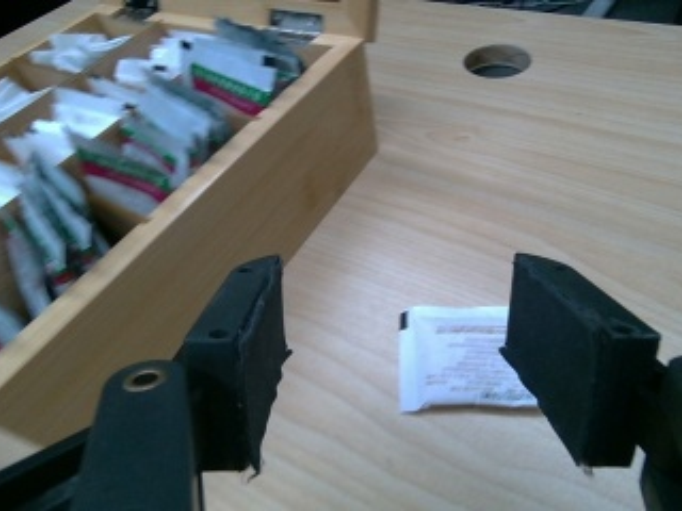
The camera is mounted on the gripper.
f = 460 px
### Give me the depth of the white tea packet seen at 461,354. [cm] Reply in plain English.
20.3 cm, roughly.

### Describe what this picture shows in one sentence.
A robot gripper's two black fingers are open above a light wooden table where a small packet lies, next to an open wooden box with compartments full of packets.

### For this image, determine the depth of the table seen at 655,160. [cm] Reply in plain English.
Somewhere near 26.3 cm.

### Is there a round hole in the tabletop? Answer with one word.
Yes

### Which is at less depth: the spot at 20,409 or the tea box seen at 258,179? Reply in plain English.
the spot at 20,409

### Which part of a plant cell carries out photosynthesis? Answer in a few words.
The chloroplast

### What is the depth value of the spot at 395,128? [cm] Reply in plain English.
Somewhere near 32.1 cm.

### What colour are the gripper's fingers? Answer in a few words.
Black

